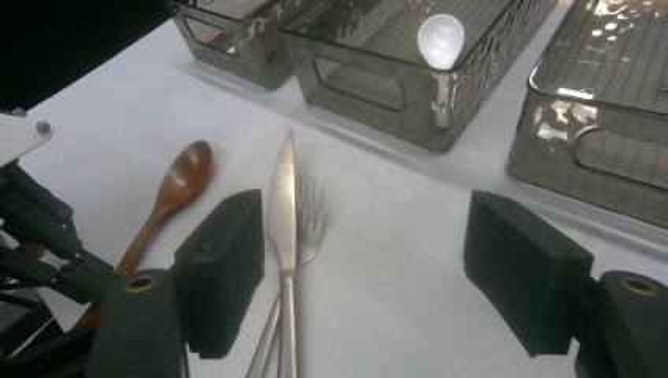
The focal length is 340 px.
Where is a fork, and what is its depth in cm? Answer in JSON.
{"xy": [309, 189], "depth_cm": 27.1}
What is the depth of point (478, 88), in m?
0.26
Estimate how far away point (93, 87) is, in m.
0.43
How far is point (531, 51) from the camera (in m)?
0.32
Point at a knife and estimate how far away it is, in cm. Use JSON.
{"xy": [281, 221], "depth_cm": 24.0}
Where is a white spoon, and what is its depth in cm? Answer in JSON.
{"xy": [441, 29], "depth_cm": 32.5}
